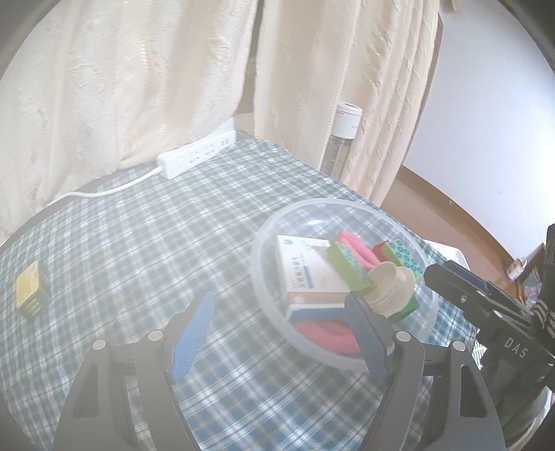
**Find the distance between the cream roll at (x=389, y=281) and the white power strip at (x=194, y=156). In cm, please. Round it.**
It comes to 38 cm.

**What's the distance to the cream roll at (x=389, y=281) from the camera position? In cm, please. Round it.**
Somewhere near 18 cm.

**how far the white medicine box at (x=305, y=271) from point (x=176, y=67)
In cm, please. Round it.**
They're about 44 cm apart.

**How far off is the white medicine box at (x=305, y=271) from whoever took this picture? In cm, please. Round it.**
I'd estimate 20 cm.

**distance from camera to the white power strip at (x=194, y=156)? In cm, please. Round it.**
Somewhere near 37 cm.

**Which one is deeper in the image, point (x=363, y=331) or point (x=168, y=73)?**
Point (x=168, y=73) sits farther back.

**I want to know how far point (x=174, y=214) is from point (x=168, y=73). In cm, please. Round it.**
It's about 30 cm.

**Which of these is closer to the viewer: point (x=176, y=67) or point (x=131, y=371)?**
Point (x=131, y=371) is closer.

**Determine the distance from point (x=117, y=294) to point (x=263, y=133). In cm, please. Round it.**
Straight line: 52 cm.

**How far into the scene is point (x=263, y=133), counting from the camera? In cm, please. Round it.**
I'd estimate 54 cm.

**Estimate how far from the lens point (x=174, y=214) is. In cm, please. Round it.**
I'd say 28 cm.

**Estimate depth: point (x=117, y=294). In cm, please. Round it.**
Close to 18 cm.

